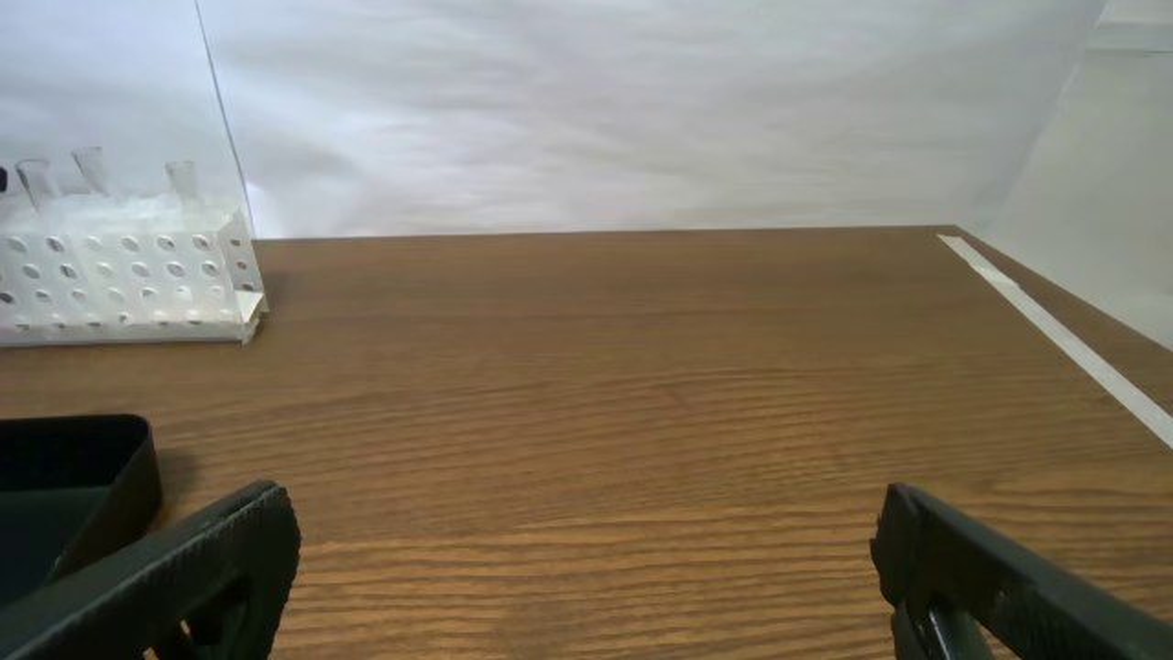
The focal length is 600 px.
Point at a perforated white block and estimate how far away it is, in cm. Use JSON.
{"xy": [120, 274], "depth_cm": 40.0}
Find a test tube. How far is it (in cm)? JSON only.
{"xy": [96, 165], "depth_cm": 51.0}
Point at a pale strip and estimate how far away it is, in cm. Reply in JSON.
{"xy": [1133, 400], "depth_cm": 42.0}
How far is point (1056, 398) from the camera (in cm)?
41.9
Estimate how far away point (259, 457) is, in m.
0.339
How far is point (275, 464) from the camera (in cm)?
33.4
